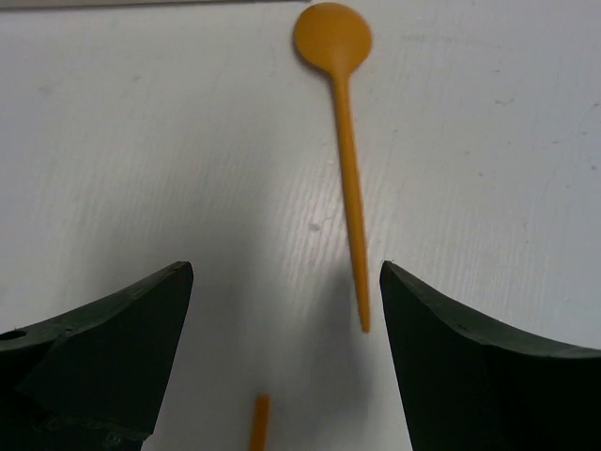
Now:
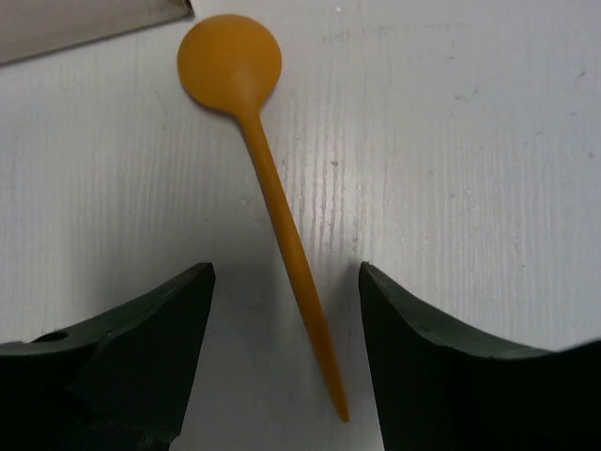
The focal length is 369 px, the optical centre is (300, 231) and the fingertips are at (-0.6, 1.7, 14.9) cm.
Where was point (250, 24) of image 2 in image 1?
[352, 12]
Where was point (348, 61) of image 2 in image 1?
[419, 57]
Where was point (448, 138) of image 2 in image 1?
[484, 131]
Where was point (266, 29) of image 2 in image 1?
[363, 18]
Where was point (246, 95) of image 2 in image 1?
[341, 60]
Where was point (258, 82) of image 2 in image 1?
[352, 53]
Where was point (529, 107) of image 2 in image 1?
[551, 120]
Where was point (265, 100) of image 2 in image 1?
[354, 68]
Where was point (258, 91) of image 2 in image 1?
[350, 60]
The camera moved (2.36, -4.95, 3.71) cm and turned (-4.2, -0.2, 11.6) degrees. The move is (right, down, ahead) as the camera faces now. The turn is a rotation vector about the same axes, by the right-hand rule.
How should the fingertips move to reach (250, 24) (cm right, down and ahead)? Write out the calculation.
In image 1: (352, 12)
Lens distortion: small
Without the rotation = (352, 12) rotated by (4.2, 0.2, -11.6) degrees = (306, -33)
Shift in y = -33 - 24 = -57 px
Pixels from centre = -33 - 231 = -264 px
Depth = (focal length * move down - pixels from centre * move ahead) / shift = (369 * (-4.95) - (-264) * 3.71) / (-57) = (-1826.55 - (-979.44)) / (-57) = -847.11 / (-57) = 14.9 cm
Right of the camera = (x - centre x) * depth / focal length = (250 - 300) * 14.9 / 369 = -2.0 cm
Down from the camera = (y - centre y) * depth / focal length = (24 - 231) * 14.9 / 369 = -8.4 cm
From the fingertips = (right, down, depth) - fingertips = (-2.0, -8.4, 14.9) - (-0.6, 1.7, 14.9) = (-1.4, -10.1, 0.0) cm
Is that point where the fingertips would close? no
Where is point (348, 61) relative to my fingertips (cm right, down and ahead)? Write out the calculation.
In image 1: (419, 57)
Lens distortion: small
Without the rotation = (419, 57) rotated by (4.2, 0.2, -11.6) degrees = (384, 1)
Shift in y = 1 - 61 = -60 px
Pixels from centre = 1 - 231 = -230 px
Depth = (focal length * move down - pixels from centre * move ahead) / shift = (369 * (-4.95) - (-230) * 3.71) / (-60) = (-1826.55 - (-853.3)) / (-60) = -973.25 / (-60) = 16.2 cm
Right of the camera = (x - centre x) * depth / focal length = (348 - 300) * 16.2 / 369 = 2.1 cm
Down from the camera = (y - centre y) * depth / focal length = (61 - 231) * 16.2 / 369 = -7.5 cm
From the fingertips = (right, down, depth) - fingertips = (2.1, -7.5, 16.2) - (-0.6, 1.7, 14.9) = (2.7, -9.2, 1.3) cm
Is that point where the fingertips would close? no
